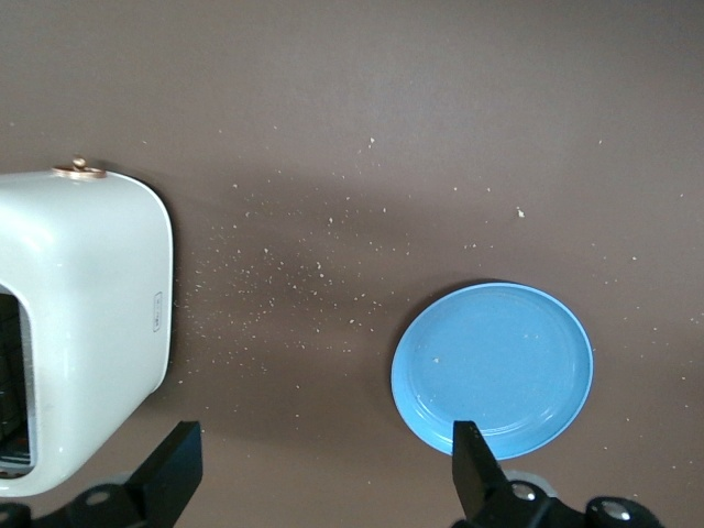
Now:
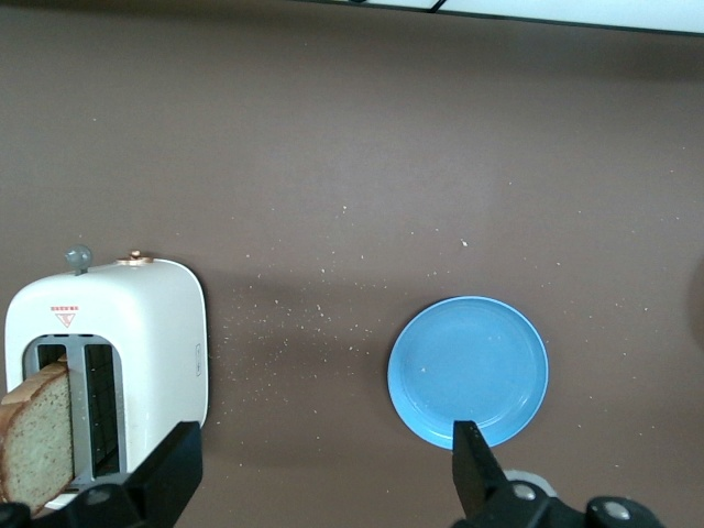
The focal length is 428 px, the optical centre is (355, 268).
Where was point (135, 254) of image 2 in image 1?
[79, 164]
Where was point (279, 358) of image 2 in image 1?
[262, 319]
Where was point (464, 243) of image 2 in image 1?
[520, 213]
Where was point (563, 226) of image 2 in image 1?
[654, 210]
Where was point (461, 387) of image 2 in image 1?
[477, 387]
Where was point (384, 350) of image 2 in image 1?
[393, 330]
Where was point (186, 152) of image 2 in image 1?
[164, 26]
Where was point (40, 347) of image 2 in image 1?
out of view
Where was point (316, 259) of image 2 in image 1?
[324, 203]
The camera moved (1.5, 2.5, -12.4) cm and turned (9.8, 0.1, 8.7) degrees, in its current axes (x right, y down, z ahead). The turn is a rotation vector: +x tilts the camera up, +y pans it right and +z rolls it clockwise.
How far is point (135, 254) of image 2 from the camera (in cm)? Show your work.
In image 1: (79, 164)
Lens distortion: small
Corrected for the turn = (79, 164) rotated by (-9.8, -0.1, -8.7) degrees = (76, 281)
Parallax in x = 76 - 135 = -59 px
Pixels from centre = 76 - 355 = -279 px
Depth = (focal length · move right - pixels from centre · move ahead) / parallax = (428 · 1.5 - (-279) · (-12.4)) / (-59) = (642 - 3459.6) / (-59) = -2817.6 / (-59) = 47.8 cm
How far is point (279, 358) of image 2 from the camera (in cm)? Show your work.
In image 1: (262, 319)
Lens distortion: small
Corrected for the turn = (262, 319) rotated by (-9.8, -0.1, -8.7) degrees = (272, 410)
Parallax in y = 410 - 358 = 52 px
Pixels from centre = 410 - 268 = 142 px
Depth = (focal length · move down - pixels from centre · move ahead) / parallax = (428 · 2.5 - 142 · (-12.4)) / 52 = (1070 - (-1760.8)) / 52 = 2830.8 / 52 = 54.4 cm
